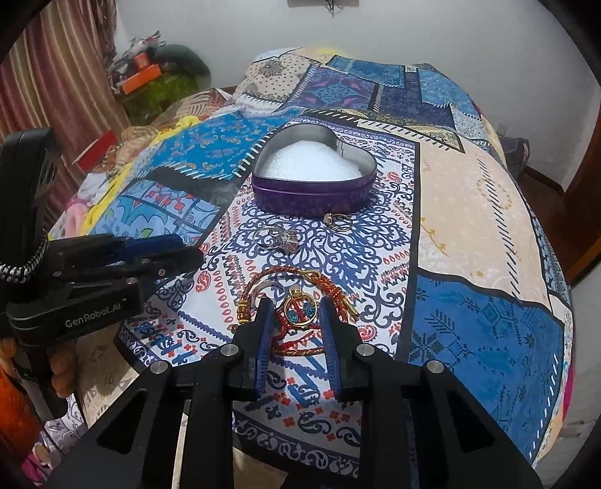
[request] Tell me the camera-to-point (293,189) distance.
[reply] 6.3 in from the camera.
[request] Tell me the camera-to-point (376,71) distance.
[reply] About 22.2 in.
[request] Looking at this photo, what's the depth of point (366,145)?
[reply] Around 9.5 in.
